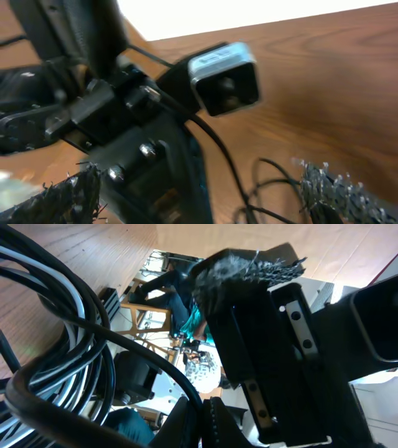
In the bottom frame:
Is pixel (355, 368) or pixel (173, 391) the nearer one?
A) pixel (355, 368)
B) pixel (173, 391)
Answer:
A) pixel (355, 368)
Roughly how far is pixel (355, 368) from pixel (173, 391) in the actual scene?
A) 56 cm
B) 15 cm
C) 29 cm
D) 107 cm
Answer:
C) 29 cm
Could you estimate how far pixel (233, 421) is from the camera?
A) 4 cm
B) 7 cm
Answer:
B) 7 cm
